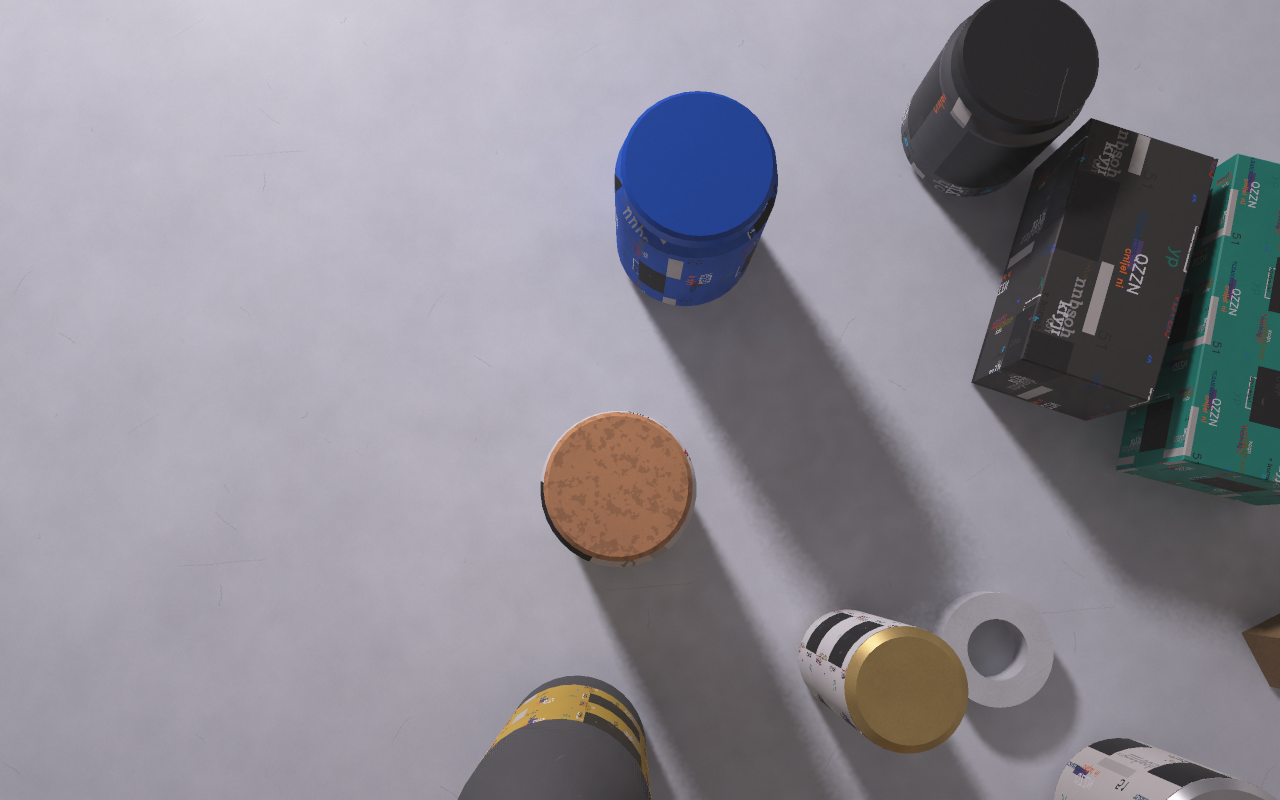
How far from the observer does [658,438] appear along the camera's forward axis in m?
0.468

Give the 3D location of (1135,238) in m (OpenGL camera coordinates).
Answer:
(0.248, 0.081, -0.545)

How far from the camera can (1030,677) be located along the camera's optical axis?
57.4 centimetres

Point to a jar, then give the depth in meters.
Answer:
(999, 94), 0.525 meters

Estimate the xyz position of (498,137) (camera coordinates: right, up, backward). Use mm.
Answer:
(-82, 152, -630)

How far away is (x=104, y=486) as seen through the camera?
60.0 centimetres

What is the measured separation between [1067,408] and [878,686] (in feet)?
0.738

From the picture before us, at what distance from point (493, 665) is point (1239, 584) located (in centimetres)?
41.3

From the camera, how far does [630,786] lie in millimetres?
397

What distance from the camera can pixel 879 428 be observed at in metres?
0.610

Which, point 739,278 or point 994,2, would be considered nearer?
point 994,2

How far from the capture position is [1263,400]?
539 millimetres

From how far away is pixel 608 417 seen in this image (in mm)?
469

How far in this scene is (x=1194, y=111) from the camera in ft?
2.089

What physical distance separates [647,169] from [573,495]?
0.152 meters

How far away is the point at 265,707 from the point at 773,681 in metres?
0.274

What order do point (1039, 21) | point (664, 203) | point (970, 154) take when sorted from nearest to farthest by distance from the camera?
point (664, 203) → point (1039, 21) → point (970, 154)

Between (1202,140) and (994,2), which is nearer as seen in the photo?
(994,2)
